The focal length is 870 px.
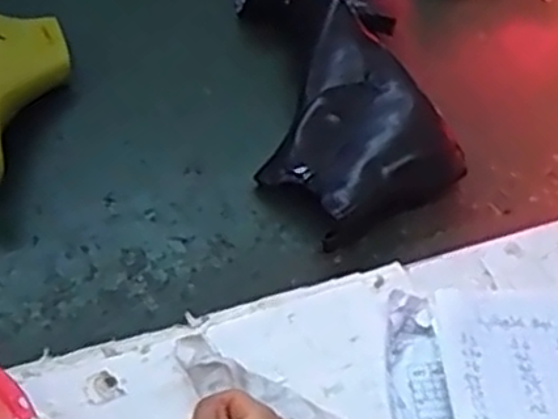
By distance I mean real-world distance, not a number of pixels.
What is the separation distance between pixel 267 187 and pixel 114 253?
142 millimetres

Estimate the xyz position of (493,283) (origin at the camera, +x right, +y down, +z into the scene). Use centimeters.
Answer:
(15.7, 5.3, 66.2)

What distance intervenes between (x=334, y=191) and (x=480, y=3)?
0.381 metres

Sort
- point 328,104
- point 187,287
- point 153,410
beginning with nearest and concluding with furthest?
1. point 153,410
2. point 187,287
3. point 328,104

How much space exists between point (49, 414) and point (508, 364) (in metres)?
0.312

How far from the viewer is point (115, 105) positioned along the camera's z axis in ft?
2.697

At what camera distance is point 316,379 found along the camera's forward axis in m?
0.614

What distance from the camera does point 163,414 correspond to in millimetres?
588

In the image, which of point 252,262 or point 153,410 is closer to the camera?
point 153,410

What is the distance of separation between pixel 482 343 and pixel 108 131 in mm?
379

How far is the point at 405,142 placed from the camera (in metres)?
0.740

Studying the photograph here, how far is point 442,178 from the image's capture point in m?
0.749

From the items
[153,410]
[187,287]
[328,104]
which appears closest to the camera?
[153,410]

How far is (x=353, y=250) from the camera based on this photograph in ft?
2.351

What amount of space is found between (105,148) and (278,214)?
0.568ft

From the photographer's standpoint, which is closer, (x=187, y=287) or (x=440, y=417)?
(x=440, y=417)

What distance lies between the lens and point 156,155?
0.792m

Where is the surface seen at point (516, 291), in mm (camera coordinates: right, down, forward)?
(173, 59, 659)

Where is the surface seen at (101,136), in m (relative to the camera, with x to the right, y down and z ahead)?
(-0.163, -0.067, 0.784)

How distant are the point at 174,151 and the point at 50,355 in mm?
244

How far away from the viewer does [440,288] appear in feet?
2.132

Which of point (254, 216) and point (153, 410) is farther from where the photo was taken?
point (254, 216)

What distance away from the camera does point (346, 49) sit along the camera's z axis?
30.40 inches
